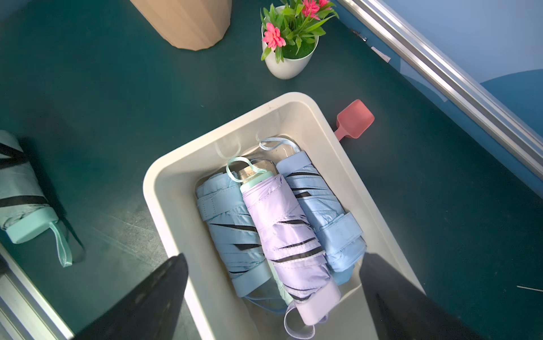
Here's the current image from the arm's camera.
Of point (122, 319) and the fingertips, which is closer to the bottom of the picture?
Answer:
Point (122, 319)
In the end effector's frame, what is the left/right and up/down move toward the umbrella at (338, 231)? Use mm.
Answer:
Right by 82 millimeters, down by 99 millimeters
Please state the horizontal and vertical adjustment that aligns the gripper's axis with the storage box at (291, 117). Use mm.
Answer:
Right by 23 millimeters, up by 18 millimeters
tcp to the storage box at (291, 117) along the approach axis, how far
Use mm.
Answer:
216 millimeters
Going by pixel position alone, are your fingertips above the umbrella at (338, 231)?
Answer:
No
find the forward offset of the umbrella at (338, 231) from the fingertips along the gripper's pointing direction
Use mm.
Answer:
124 millimeters
